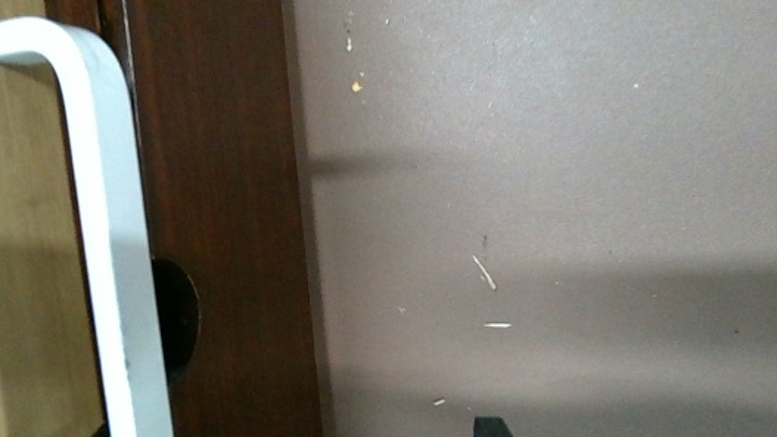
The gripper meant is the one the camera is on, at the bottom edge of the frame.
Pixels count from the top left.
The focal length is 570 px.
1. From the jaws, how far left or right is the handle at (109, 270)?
About 1.6 inches to the left.
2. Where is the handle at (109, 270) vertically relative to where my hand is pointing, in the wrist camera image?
It's 2.1 inches up.
